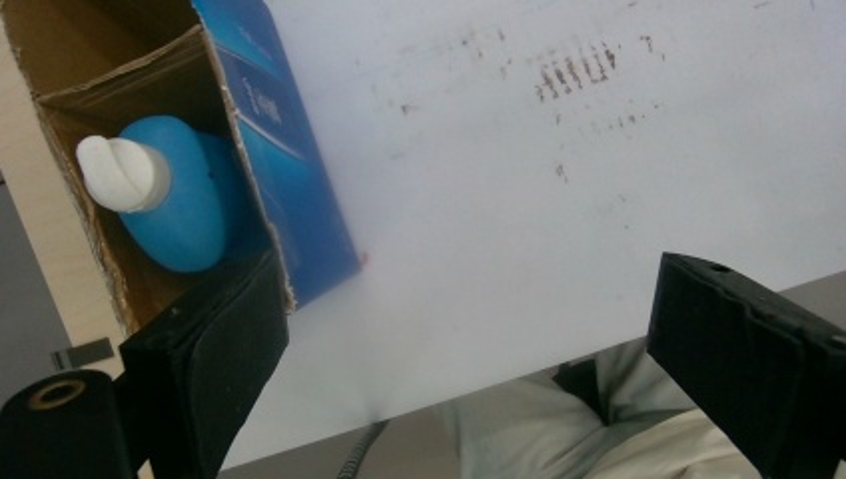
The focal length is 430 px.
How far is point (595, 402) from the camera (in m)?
0.60
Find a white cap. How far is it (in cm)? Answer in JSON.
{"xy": [124, 166], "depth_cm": 18.9}
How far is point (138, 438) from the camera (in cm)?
6.2
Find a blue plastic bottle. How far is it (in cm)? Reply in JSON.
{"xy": [160, 172], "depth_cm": 20.0}
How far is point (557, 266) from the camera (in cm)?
38.1
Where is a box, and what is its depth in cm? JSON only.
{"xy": [122, 40], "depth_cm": 31.9}
